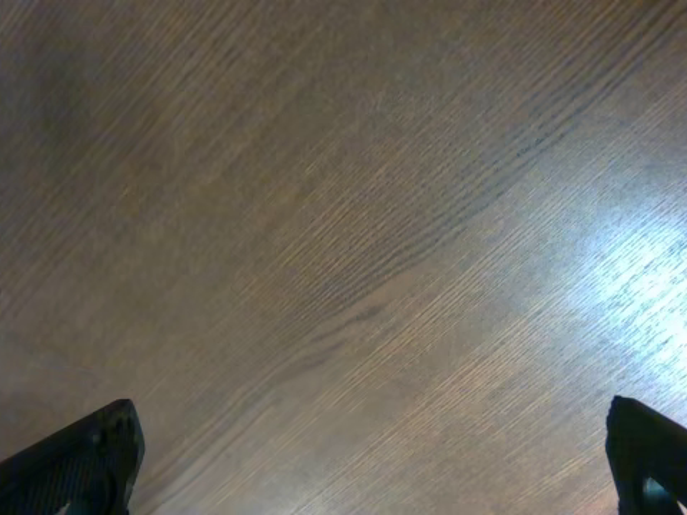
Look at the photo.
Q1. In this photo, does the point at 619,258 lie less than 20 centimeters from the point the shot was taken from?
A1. Nope.

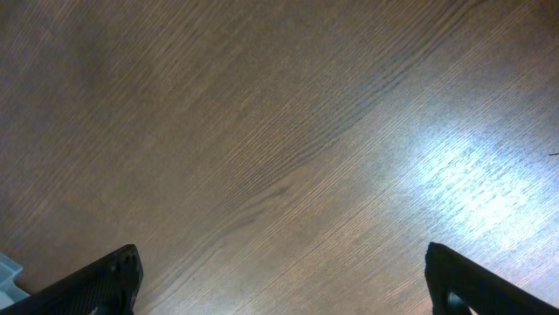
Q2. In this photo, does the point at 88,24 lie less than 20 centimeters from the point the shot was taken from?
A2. Nope.

